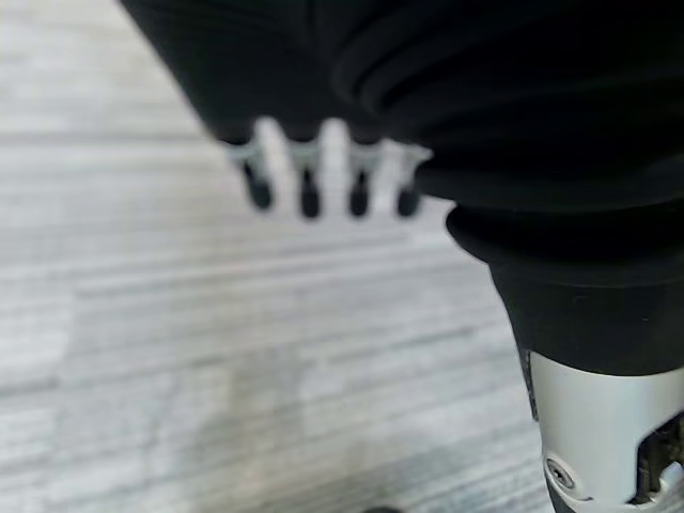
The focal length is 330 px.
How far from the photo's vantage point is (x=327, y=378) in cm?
38.9

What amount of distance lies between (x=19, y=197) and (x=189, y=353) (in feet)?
0.97

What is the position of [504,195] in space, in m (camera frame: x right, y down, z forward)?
(0.032, -0.016, 0.068)

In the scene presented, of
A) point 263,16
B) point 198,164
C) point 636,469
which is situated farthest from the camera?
point 198,164

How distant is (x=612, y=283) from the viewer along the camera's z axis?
0.07 metres

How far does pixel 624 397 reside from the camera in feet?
0.30

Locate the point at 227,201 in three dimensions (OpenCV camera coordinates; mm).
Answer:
(-177, -108, 485)

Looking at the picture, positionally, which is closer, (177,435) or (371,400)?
(177,435)

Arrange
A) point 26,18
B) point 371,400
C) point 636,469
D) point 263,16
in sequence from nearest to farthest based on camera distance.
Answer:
point 263,16 < point 636,469 < point 371,400 < point 26,18

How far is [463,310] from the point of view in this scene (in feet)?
1.59

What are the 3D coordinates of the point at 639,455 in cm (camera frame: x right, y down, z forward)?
(8.8, 5.4, 10.0)

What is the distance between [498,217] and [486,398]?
16.33 inches

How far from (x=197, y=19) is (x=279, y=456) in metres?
0.36

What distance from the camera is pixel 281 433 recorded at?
1.153 feet

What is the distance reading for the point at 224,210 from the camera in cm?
47.6

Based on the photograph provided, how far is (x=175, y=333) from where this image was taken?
0.37 metres

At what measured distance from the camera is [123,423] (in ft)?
1.04

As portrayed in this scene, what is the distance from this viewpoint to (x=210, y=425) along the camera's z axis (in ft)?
1.10

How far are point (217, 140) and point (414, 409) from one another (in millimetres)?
375

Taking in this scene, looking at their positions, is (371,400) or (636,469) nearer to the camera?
(636,469)

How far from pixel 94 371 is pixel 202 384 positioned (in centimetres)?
10.1

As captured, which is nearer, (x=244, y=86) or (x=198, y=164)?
(x=244, y=86)

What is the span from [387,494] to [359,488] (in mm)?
31
